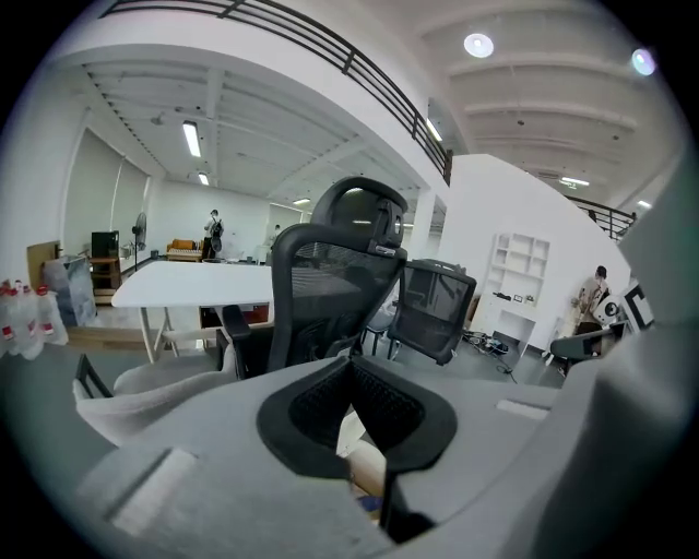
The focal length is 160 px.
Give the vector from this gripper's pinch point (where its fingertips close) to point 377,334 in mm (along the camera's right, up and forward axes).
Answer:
(219, -397, 1120)

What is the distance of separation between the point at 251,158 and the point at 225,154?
575 mm

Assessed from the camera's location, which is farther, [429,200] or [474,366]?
[429,200]

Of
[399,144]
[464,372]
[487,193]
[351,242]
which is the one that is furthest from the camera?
[487,193]

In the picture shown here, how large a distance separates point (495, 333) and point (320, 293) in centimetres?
330.2

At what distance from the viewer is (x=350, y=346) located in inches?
22.02

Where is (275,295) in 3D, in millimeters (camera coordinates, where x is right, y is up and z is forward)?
(-165, -43, 360)

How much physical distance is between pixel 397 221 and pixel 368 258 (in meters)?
0.131

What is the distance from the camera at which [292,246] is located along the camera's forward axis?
0.315 meters

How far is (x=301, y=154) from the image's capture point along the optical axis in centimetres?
263.1

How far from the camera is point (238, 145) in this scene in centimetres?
223.9

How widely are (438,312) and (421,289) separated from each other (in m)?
0.187

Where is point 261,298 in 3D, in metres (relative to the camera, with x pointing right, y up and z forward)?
(-0.337, -0.086, 0.600)

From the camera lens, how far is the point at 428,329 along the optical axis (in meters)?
1.023

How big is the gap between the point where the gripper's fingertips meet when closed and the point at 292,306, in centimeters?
31.0

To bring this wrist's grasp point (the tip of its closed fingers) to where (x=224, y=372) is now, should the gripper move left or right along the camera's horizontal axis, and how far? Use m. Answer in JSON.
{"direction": "left", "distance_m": 0.281}

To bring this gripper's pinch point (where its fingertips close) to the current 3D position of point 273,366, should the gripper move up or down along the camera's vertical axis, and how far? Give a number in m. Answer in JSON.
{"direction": "down", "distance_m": 0.238}

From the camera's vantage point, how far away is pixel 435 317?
989 mm

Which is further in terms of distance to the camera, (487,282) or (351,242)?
(487,282)

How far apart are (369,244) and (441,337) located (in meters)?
0.912

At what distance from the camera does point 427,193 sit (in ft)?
8.833

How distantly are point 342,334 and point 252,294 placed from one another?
0.399 meters

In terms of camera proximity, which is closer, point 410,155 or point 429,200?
point 410,155

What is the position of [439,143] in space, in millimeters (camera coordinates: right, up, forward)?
(2022, 2948, 2778)

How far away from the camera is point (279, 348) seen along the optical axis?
0.449 m

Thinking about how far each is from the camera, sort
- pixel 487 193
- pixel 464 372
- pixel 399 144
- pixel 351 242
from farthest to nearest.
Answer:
pixel 487 193 > pixel 399 144 > pixel 464 372 > pixel 351 242

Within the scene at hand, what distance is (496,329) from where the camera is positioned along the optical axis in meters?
2.165
